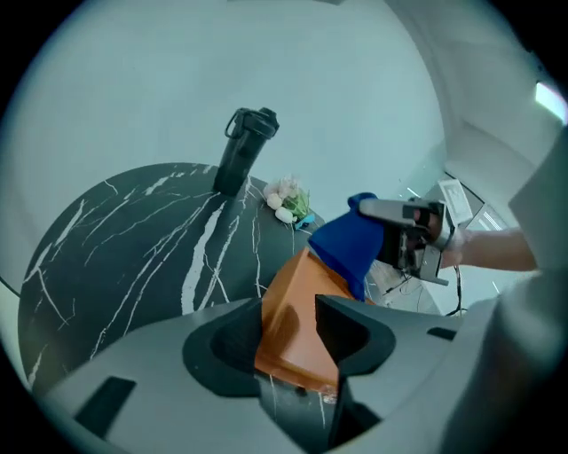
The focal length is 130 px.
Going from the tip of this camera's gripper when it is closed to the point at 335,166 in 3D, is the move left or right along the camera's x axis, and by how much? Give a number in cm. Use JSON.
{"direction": "right", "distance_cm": 42.7}

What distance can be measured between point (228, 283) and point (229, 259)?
40 millimetres

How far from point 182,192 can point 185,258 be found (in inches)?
6.26

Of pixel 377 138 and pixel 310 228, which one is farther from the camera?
pixel 377 138

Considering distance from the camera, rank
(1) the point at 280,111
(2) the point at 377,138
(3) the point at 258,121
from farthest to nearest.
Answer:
(2) the point at 377,138 → (1) the point at 280,111 → (3) the point at 258,121

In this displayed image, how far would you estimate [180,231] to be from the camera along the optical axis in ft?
0.57

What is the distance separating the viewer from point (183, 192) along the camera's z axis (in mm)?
231

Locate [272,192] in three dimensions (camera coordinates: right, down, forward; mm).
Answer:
(-37, -106, 372)

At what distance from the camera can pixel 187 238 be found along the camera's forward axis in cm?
17.5

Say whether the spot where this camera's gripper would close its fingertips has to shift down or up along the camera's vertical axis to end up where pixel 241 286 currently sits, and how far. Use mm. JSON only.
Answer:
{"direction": "down", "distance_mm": 27}

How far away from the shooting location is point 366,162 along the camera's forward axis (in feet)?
3.60

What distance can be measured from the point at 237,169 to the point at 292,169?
2.676ft

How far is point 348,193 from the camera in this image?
1.31 m

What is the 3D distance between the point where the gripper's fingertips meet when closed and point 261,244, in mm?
161

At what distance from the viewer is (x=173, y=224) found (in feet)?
0.57

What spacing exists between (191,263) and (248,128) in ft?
0.84

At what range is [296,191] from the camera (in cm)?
37.0

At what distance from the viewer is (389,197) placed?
4.920ft

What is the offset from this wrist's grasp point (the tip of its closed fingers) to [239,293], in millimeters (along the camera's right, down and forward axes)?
(-71, 33, 54)

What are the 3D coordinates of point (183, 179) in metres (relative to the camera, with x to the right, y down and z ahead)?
(-0.240, -0.118, 0.257)

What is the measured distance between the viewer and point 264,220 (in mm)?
324

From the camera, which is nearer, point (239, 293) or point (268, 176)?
point (239, 293)

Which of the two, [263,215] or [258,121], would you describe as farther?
[263,215]

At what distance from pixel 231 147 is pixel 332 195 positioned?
1.20 meters

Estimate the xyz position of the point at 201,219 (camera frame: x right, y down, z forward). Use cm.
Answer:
(-15.2, -1.9, 21.5)

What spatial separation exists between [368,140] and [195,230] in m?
1.40

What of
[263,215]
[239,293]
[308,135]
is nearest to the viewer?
[239,293]
